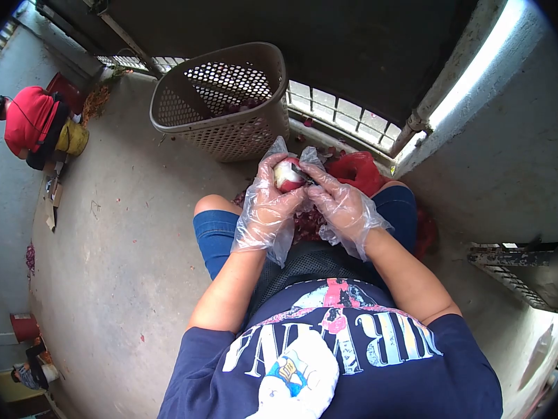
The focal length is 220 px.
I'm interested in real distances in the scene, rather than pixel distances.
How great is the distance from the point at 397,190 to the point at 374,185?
6.64 inches

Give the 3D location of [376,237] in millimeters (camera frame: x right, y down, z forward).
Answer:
(129, 37, 261)

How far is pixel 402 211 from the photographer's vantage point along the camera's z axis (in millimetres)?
441

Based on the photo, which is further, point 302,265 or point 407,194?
point 407,194

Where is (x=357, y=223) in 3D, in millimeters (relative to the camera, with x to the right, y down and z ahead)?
(99, 18, 257)

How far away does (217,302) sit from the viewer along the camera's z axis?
0.946ft

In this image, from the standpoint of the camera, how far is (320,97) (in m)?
0.91

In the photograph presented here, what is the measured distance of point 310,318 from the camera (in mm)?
229

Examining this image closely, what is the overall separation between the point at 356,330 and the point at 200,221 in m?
0.38

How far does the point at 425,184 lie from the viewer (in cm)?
59.0

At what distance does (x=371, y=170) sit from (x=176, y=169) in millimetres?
868

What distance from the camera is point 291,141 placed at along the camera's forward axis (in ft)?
2.97

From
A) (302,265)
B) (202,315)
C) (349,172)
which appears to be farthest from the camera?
(349,172)

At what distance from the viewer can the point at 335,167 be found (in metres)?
0.81

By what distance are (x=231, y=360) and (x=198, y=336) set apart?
10.1cm

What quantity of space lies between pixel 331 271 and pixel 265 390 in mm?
244

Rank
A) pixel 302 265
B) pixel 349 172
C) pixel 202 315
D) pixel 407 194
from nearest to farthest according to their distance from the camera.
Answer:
pixel 202 315 < pixel 302 265 < pixel 407 194 < pixel 349 172

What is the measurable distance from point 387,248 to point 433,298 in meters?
0.12

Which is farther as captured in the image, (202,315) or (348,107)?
(348,107)

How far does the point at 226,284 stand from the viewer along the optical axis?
0.971 ft

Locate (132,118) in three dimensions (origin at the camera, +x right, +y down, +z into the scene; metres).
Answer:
(-0.985, -0.618, 1.101)

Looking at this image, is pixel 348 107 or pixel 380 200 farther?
pixel 348 107

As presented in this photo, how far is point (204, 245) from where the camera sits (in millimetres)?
444
